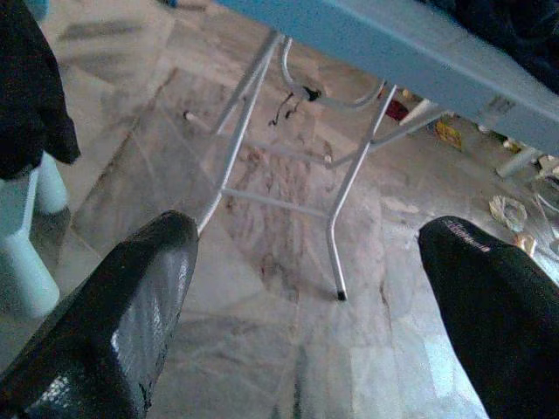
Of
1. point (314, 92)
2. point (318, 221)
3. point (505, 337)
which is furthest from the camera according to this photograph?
point (318, 221)

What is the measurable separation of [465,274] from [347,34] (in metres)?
0.307

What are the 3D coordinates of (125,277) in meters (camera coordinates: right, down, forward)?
(-0.028, 0.013, 0.065)

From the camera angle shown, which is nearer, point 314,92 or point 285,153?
point 314,92

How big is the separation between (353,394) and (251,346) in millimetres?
289

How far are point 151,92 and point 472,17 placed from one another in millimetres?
1006

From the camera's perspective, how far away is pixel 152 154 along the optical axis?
1033 mm

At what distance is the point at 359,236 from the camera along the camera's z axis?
1197 mm

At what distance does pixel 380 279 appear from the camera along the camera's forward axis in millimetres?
1123

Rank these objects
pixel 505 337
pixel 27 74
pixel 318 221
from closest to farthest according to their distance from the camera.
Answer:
pixel 505 337 → pixel 27 74 → pixel 318 221

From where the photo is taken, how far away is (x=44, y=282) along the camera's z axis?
645 millimetres

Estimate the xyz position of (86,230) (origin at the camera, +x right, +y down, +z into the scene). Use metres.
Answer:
(-0.459, 0.059, 0.832)

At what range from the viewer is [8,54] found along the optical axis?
33.2cm

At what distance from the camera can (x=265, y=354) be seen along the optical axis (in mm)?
848

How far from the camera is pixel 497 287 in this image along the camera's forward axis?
0.069 metres

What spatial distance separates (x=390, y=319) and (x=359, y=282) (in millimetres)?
139

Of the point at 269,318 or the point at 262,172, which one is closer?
the point at 269,318

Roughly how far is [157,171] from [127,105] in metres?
0.275

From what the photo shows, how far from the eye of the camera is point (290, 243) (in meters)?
1.054

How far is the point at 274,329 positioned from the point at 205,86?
909mm

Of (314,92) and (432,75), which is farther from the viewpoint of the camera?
(314,92)

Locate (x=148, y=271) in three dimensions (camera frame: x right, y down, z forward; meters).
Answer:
(-0.025, 0.013, 0.068)

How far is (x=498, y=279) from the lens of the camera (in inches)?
2.72
